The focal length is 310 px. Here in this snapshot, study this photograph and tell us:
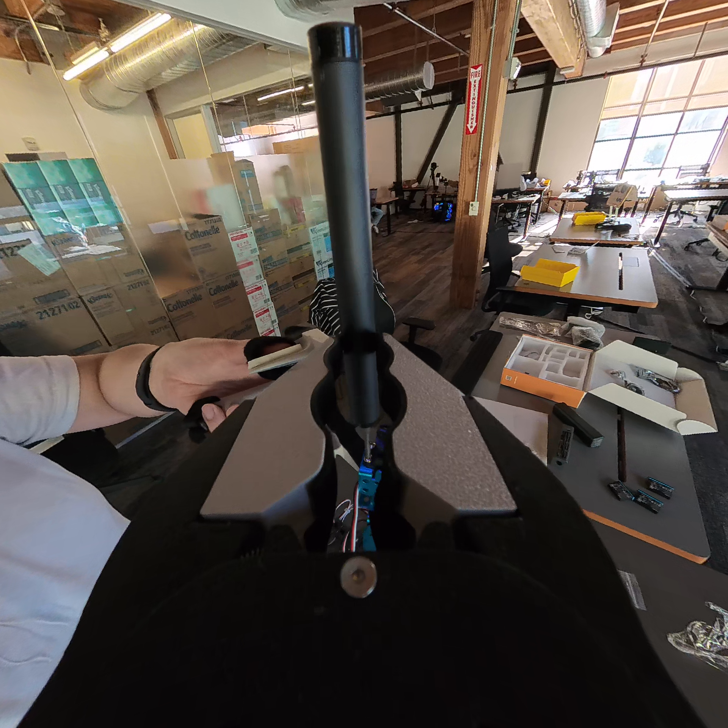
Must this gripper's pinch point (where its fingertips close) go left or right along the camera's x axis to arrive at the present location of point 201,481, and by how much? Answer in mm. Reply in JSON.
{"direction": "left", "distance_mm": 35}

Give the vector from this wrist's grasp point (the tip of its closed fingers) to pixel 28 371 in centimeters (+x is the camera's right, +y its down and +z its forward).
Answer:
(-33.3, 2.0, 15.1)

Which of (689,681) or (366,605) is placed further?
(689,681)

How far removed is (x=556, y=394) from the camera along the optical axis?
3.880 feet

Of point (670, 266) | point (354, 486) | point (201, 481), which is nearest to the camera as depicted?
point (201, 481)

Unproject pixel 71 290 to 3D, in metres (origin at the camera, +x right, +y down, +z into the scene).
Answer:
(-1.728, -0.435, 1.802)

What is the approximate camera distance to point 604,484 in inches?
35.66

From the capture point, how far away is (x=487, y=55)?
247.3 cm

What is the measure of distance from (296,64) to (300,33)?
0.358m

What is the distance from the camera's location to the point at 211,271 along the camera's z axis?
8.142 ft

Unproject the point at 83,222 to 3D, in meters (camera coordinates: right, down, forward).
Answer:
(-1.636, -0.823, 1.780)

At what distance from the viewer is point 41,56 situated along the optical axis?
3613mm

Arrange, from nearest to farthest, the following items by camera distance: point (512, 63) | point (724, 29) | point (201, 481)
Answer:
point (201, 481)
point (512, 63)
point (724, 29)

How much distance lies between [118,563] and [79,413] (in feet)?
1.226

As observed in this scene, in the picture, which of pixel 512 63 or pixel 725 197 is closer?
pixel 512 63

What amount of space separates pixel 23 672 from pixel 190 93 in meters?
5.810

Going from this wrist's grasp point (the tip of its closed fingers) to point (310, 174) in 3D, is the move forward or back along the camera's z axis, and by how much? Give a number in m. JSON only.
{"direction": "forward", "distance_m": 2.948}

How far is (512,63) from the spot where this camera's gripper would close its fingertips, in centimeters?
360.9

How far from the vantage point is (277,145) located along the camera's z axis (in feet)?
9.115

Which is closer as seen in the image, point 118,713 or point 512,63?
point 118,713

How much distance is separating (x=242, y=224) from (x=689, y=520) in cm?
306.9

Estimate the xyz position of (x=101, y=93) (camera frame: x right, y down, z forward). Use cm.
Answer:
(-333.3, -343.8, 387.6)

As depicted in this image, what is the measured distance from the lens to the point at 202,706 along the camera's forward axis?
3.8 centimetres

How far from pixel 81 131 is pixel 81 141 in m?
0.234

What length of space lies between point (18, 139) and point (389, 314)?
3.062m

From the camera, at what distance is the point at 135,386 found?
0.977 feet

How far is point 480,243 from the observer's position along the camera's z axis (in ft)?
10.480
